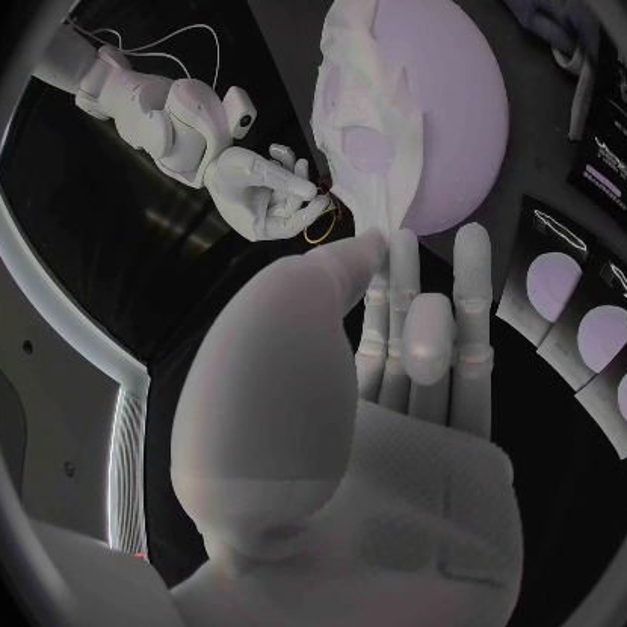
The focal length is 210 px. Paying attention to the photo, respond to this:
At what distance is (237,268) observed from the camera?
1257 mm

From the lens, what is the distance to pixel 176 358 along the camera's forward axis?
47.69 inches

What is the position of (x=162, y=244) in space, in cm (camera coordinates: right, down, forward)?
(-90.9, -31.8, 101.7)

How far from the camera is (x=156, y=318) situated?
4.056 feet

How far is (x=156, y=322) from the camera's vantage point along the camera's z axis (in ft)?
4.118

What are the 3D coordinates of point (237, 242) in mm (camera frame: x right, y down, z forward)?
(-501, -368, 1268)

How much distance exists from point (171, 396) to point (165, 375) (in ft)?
0.684

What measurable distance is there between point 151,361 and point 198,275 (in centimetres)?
72.4

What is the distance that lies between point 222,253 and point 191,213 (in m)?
0.304

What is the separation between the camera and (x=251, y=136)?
898 millimetres

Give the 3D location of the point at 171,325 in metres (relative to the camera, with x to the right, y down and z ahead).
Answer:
(-1.055, 0.079, 1.327)

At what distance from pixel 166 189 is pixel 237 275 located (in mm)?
580

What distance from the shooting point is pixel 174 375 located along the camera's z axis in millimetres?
1146

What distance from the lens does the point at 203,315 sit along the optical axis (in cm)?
124.4

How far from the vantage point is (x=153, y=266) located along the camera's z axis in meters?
1.059

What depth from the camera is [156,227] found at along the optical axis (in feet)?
3.102
